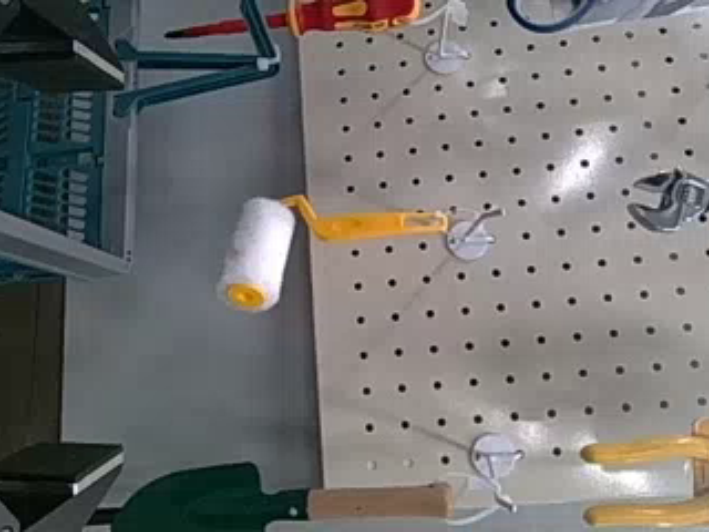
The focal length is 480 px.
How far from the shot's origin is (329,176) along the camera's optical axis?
0.431m

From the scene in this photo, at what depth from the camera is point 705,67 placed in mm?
412

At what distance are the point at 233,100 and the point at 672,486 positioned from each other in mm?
519

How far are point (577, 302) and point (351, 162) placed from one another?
0.225m

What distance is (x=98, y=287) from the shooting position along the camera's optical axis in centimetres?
47.9

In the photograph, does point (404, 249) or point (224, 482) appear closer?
point (224, 482)

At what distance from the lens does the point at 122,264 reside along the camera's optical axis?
1.021ft

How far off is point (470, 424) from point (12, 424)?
0.385 metres

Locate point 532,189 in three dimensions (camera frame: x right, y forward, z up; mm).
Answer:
(153, 408, 66)

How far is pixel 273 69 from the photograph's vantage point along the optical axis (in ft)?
1.137

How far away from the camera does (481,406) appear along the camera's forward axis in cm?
38.1

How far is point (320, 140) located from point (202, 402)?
0.266 meters

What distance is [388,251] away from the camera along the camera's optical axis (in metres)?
0.414

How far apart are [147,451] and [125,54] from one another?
34.3 cm

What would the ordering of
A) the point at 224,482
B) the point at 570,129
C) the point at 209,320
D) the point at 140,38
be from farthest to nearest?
the point at 140,38 → the point at 209,320 → the point at 570,129 → the point at 224,482

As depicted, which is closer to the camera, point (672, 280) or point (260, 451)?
point (672, 280)

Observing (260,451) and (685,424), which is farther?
(260,451)

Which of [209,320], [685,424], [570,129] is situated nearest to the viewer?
[685,424]

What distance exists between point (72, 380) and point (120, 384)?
52 mm

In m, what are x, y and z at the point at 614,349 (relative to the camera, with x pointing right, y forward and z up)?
(0.208, 0.379, -0.067)

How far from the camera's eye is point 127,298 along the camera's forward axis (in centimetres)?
47.2

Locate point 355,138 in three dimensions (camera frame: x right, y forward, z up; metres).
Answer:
(0.001, 0.435, 0.116)

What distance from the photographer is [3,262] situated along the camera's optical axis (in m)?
0.290
